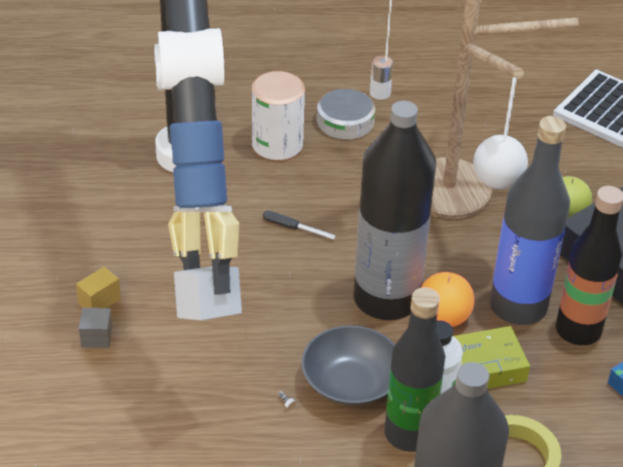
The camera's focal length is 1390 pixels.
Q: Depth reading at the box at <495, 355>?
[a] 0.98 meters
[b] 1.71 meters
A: [b] 1.71 meters
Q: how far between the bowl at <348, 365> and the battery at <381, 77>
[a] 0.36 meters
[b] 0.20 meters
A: [a] 0.36 meters
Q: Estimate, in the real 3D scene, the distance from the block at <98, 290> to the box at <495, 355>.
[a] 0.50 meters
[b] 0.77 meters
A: [a] 0.50 meters
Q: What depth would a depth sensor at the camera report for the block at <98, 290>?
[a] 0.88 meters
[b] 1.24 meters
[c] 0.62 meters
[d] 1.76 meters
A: [d] 1.76 meters
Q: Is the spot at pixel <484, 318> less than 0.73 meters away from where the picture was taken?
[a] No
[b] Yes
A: [a] No
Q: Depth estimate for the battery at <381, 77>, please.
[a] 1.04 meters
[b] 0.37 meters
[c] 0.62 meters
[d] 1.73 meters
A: [d] 1.73 meters
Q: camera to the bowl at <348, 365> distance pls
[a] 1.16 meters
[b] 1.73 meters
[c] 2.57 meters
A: [b] 1.73 meters
